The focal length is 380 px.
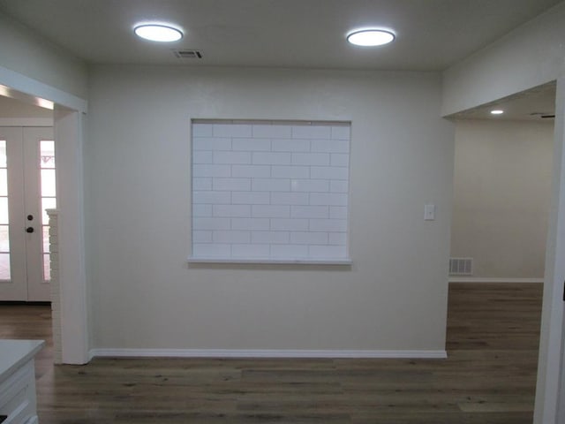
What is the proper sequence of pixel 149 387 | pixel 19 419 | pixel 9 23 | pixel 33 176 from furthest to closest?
pixel 33 176, pixel 149 387, pixel 9 23, pixel 19 419

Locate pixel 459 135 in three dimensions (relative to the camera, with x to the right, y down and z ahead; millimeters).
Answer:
(2581, -1113, 5574)

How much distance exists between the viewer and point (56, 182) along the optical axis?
2.94 meters

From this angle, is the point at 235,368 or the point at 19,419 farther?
the point at 235,368

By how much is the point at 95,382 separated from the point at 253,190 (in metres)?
1.88

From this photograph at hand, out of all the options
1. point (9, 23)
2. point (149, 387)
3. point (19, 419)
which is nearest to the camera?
point (19, 419)

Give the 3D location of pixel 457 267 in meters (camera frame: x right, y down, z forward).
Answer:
(2.62, 0.82, 5.71)

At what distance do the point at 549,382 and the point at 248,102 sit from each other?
8.68ft

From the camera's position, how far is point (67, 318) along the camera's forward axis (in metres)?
3.04

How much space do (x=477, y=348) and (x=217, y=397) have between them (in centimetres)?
239

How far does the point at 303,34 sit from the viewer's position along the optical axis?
2.30 m

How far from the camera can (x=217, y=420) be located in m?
2.42

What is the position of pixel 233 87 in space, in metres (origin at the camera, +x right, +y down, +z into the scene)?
(-0.39, -1.00, 3.06)

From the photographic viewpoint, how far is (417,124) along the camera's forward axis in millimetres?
3113

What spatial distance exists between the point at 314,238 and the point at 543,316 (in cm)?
171

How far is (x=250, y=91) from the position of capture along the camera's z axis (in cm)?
307

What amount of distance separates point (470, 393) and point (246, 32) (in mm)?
2904

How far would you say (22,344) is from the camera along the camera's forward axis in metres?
1.36

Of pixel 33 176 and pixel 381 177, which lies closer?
pixel 381 177

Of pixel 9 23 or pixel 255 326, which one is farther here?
pixel 255 326

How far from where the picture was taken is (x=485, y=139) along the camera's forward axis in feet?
18.4

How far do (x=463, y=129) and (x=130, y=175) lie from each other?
471 cm

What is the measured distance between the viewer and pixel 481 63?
2541mm
